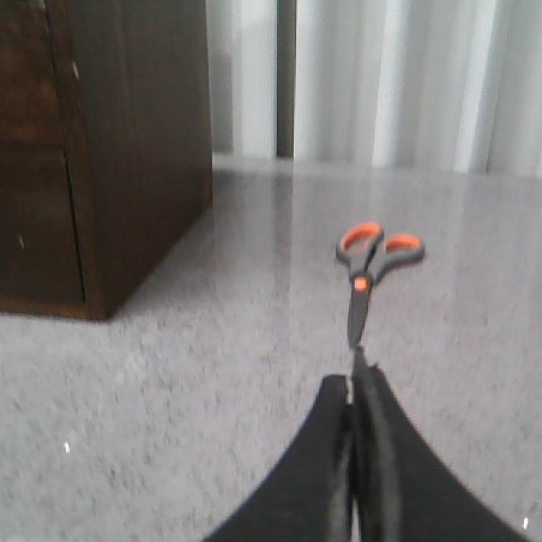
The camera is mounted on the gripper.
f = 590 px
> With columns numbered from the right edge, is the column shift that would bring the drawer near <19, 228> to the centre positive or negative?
Negative
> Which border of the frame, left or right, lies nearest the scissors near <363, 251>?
Right
